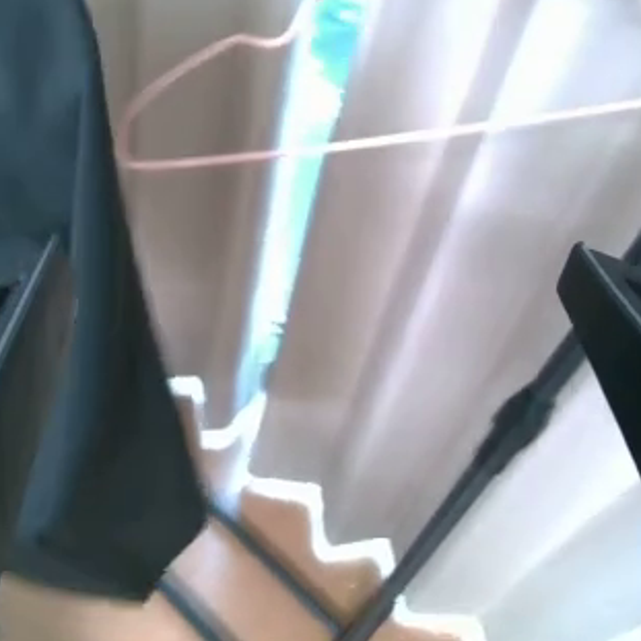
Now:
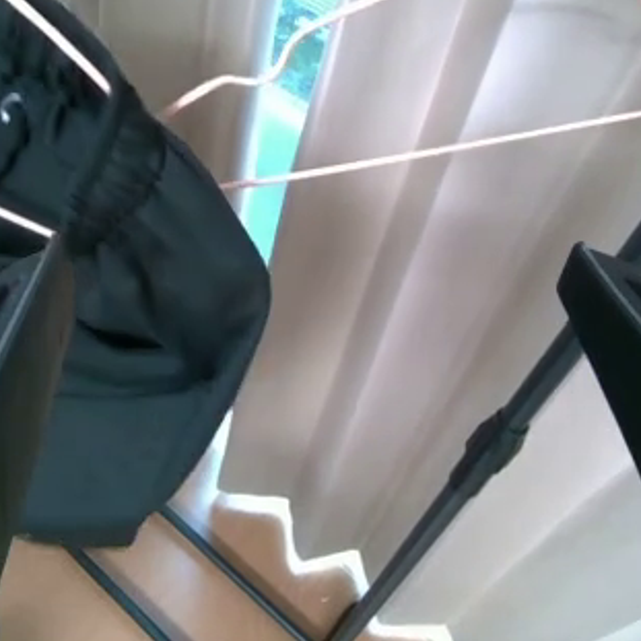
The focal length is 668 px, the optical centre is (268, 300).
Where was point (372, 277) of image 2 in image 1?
[404, 261]
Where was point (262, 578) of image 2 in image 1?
[292, 563]
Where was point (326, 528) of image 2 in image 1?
[355, 514]
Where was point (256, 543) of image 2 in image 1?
[286, 528]
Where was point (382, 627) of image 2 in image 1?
[409, 615]
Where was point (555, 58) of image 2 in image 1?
[590, 35]
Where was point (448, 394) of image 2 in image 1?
[479, 381]
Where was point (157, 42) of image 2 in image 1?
[195, 27]
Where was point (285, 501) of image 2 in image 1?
[316, 487]
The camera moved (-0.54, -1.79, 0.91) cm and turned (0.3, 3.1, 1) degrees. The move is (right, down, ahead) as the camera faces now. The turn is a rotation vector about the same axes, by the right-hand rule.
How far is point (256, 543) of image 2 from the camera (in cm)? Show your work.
In image 1: (286, 528)
Lens distortion: small
With the camera's turn undone = (286, 528) rotated by (-0.3, -3.1, -1) degrees = (254, 532)
Disparity in y = 532 - 543 = -11 px
Pixels from centre = 532 - 300 = 232 px
Depth = (focal length × move down - pixels from centre × move ahead) / disparity = (668 × (-1.79) - 232 × 0.91) / (-11) = (-1195.72 - 211.12) / (-11) = -1406.84 / (-11) = 127.9 cm
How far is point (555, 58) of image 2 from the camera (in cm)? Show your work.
In image 1: (590, 35)
Lens distortion: small
With the camera's turn undone = (590, 35) rotated by (-0.3, -3.1, -1) degrees = (541, 40)
Disparity in y = 40 - 58 = -18 px
Pixels from centre = 40 - 300 = -260 px
Depth = (focal length × move down - pixels from centre × move ahead) / disparity = (668 × (-1.79) - (-260) × 0.91) / (-18) = (-1195.72 - (-236.6)) / (-18) = -959.12 / (-18) = 53.3 cm
